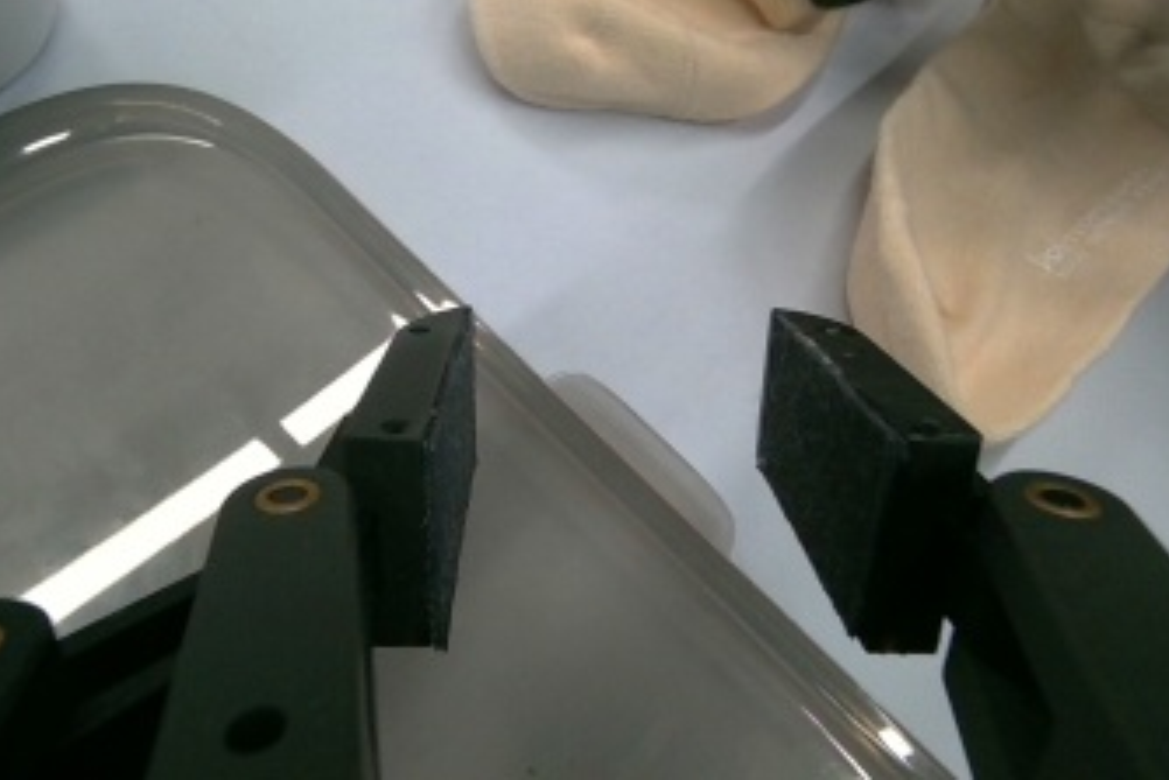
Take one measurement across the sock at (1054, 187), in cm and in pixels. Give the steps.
Physical size ≈ 7.3 cm
Edges: (930, 63), (1152, 286)
Size in the image = √((1152 - 930)² + (286 - 63)²) = 315 px
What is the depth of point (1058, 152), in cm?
19.8
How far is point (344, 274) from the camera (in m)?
0.137
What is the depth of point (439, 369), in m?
0.088
